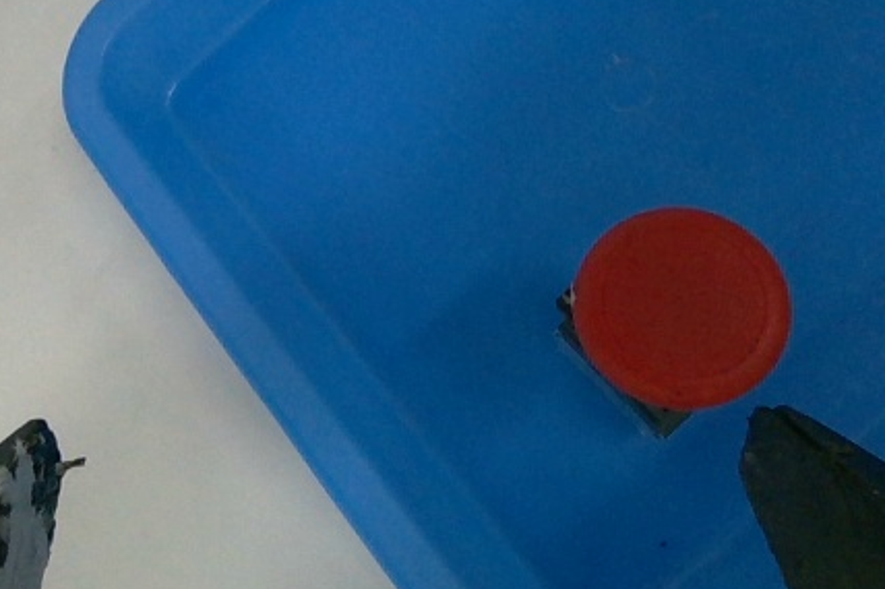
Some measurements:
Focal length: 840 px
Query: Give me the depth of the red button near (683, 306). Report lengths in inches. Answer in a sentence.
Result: It's about 6 in away.
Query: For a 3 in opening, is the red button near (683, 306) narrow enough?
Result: yes
